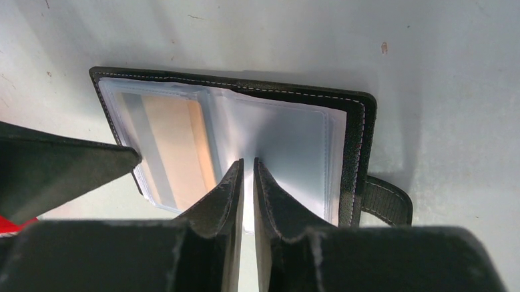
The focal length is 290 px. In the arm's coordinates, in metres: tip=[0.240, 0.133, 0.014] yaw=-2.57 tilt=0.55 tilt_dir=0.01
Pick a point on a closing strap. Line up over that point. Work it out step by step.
Closing strap: at (385, 201)
Spot straight below the gripper: (254, 160)
Error right in the picture ~ 0.066 m
Error up in the picture ~ 0.004 m
Picture right, in the arm's axes = (cos(yaw), sin(yaw)) = (cos(-2.57), sin(-2.57)) = (-0.841, -0.541)
Picture up, in the arm's axes = (-sin(yaw), cos(yaw)) = (0.541, -0.841)
Move = error right * picture right + error up * picture up = 0.066 * (-0.841, -0.541) + 0.004 * (0.541, -0.841) = (-0.053, -0.039) m
New position = tip + move = (0.240, 0.133) + (-0.053, -0.039) = (0.187, 0.094) m
Length of the move = sqrt((-0.053)**2 + (-0.039)**2) = 0.066 m
Lined up before moving (within 0.02 m)? 0.066 >= 0.02, so no
